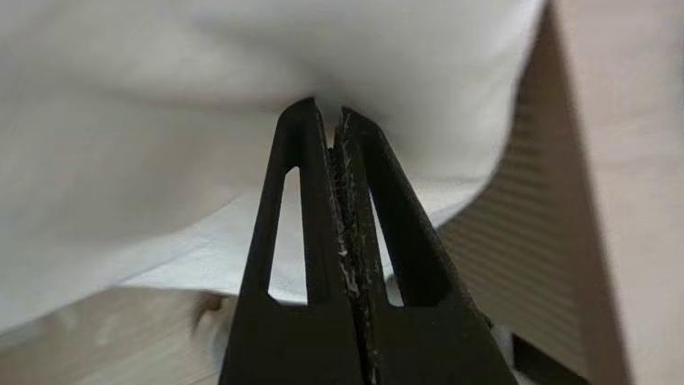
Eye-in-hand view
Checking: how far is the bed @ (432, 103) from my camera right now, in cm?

About 14.6 centimeters.

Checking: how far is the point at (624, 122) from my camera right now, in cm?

About 16.6 centimeters.

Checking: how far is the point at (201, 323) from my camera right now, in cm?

About 69.1 centimeters.

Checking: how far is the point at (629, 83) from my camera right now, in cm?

About 16.5 centimeters.

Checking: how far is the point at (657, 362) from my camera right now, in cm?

About 18.6 centimeters.

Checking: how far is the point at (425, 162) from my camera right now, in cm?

About 15.5 centimeters.

